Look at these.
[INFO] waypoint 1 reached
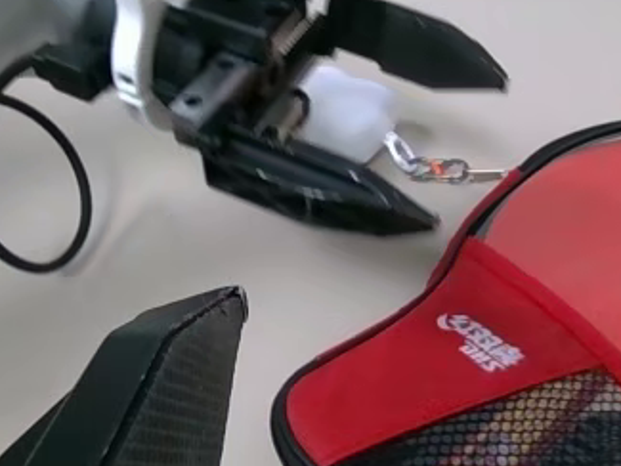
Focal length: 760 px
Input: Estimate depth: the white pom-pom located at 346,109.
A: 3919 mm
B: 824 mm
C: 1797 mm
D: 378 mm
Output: D
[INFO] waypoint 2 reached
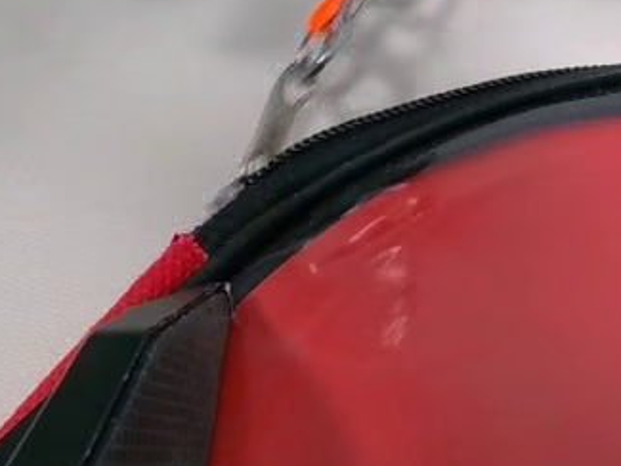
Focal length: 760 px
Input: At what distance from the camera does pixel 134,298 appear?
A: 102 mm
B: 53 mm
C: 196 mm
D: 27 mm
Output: A
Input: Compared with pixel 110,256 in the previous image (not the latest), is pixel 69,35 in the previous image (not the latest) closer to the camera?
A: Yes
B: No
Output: A
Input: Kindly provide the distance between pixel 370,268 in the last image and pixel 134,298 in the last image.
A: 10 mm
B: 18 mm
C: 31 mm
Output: C
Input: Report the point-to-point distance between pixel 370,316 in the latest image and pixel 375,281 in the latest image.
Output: 5 mm.
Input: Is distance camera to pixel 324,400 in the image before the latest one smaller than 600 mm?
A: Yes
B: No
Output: A
